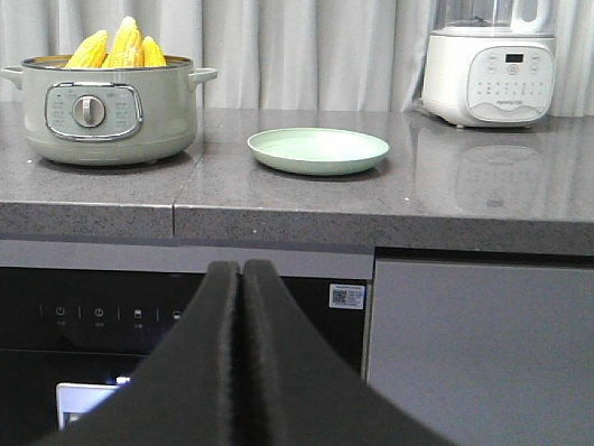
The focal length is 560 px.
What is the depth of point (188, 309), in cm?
9.4
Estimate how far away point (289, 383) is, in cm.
7.3
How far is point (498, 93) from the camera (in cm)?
97.4
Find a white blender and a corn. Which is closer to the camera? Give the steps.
White blender: pixel (492, 24), depth: about 101.5 cm
Corn: pixel (117, 47), depth: about 80.7 cm
Compare the depths: 80.7 < 101.5
Closer: corn
